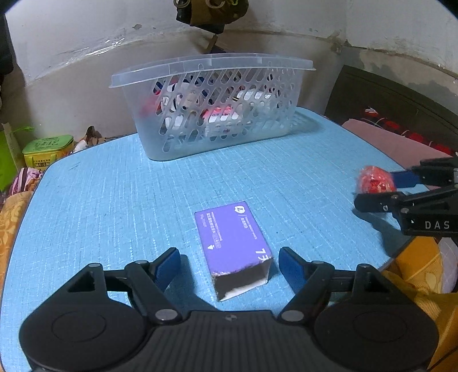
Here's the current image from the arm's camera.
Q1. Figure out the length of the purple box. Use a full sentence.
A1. Based on the photo, the length of the purple box is estimated at 2.4 in.

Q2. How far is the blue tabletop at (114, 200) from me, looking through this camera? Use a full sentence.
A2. From where the picture was taken, the blue tabletop is about 8.8 in away.

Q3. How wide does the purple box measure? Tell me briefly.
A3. Width-wise, the purple box comes in at 1.5 in.

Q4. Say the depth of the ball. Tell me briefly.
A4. The ball is at a depth of 6.8 in.

